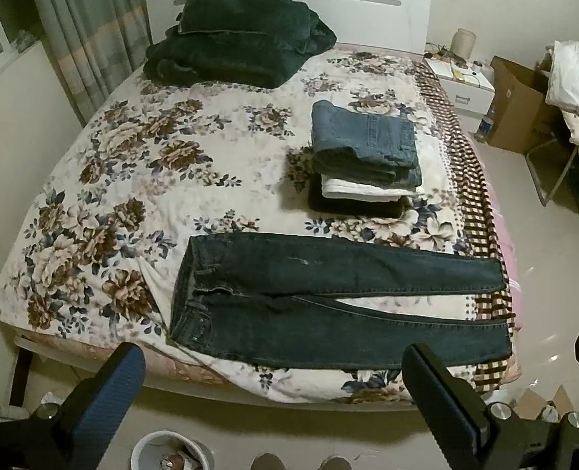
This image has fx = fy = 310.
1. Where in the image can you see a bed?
(116, 193)
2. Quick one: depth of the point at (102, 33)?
127.0 centimetres
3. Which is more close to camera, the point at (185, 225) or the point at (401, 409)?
the point at (401, 409)
